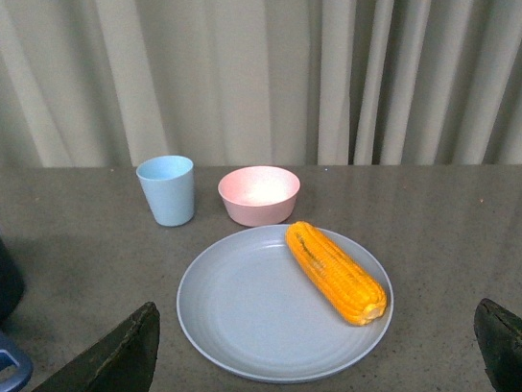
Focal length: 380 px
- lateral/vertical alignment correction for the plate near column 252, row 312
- 42 mm to the left; 215 mm down.
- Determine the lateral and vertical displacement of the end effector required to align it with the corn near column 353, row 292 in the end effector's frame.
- 60 mm to the right; 176 mm down.
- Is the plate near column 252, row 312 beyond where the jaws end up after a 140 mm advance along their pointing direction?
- Yes.
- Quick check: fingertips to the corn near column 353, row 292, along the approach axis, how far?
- 217 mm.
